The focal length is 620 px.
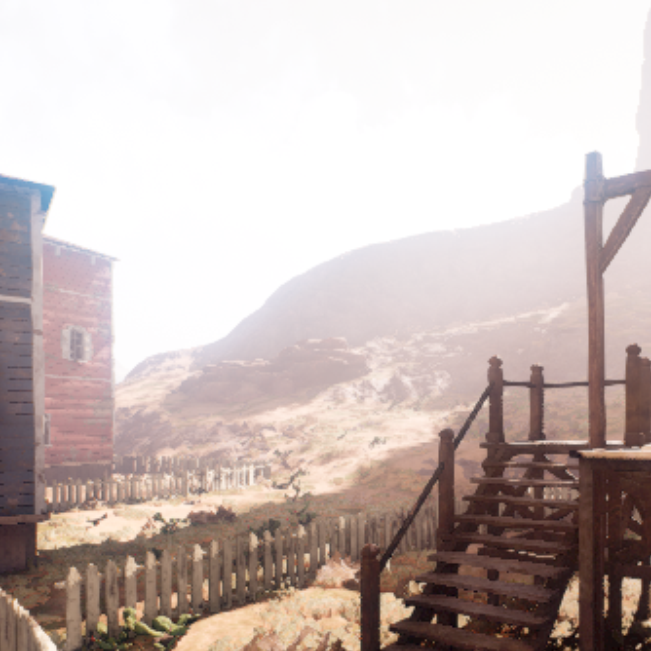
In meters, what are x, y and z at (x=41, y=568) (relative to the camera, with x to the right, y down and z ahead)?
(-5.30, 4.68, 12.35)

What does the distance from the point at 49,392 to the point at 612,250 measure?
2927 cm

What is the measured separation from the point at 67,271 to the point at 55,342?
340 cm

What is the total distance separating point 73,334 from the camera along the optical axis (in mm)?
32599

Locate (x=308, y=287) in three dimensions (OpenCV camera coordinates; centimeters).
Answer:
(-137, -382, 7408)

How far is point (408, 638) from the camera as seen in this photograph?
5.97 metres

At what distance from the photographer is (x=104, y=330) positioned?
33.8 metres

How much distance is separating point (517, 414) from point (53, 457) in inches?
897

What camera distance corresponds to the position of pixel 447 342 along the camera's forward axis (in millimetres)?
54981

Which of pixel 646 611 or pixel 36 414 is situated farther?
pixel 36 414

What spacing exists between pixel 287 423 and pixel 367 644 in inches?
1402

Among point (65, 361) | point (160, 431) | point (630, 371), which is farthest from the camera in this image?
point (160, 431)

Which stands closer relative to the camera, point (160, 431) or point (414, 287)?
point (160, 431)

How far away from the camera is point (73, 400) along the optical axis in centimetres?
3184

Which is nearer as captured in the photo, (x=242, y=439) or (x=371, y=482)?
(x=371, y=482)

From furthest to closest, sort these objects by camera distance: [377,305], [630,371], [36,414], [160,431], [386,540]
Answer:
[377,305]
[160,431]
[36,414]
[386,540]
[630,371]

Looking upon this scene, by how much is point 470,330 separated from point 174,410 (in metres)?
25.7

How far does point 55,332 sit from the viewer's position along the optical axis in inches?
1247

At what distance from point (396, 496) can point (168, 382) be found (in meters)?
41.6

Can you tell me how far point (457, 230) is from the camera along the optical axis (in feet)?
257

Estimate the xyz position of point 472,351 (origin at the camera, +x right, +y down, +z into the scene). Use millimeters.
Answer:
(12236, 2235, 50594)

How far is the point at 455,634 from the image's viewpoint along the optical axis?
5.64m

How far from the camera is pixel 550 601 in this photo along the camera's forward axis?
5382 millimetres
